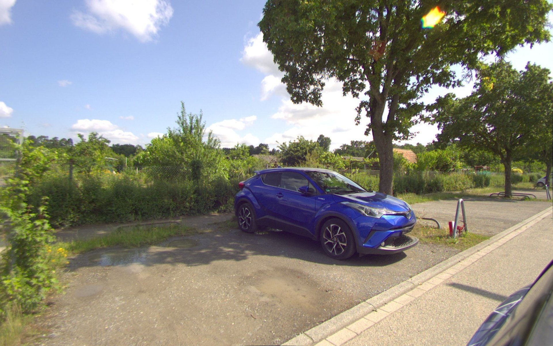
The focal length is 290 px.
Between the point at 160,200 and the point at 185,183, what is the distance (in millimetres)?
956

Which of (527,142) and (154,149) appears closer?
(154,149)

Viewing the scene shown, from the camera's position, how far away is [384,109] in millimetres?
7622

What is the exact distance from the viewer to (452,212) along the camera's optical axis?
1035cm

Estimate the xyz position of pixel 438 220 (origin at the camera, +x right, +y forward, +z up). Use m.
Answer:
(4.44, 7.67, -1.31)

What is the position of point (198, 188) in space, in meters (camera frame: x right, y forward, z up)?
(-2.46, 9.50, -0.60)

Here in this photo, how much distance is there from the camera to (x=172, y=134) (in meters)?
14.4

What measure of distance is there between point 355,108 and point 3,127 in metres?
9.61

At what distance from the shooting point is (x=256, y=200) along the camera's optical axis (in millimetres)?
6567

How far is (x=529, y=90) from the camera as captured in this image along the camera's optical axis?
15084mm

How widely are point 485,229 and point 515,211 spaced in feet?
16.1

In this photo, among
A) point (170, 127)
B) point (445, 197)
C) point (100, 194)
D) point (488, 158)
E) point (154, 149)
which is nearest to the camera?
point (100, 194)

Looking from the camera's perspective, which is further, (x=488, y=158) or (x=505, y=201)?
(x=488, y=158)

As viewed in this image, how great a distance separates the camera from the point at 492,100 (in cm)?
1609

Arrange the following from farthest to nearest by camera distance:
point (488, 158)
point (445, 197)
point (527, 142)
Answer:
point (488, 158) → point (527, 142) → point (445, 197)

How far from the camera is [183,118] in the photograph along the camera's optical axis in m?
13.0

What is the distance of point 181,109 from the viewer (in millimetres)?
12852

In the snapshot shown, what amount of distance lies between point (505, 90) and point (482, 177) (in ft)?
49.1

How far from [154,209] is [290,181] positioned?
3970 mm

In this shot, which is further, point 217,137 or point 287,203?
point 217,137

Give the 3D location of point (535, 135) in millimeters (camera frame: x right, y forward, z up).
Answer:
(16161, 17611, 2006)

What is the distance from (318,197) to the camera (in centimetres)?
526

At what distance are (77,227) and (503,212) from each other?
45.7ft
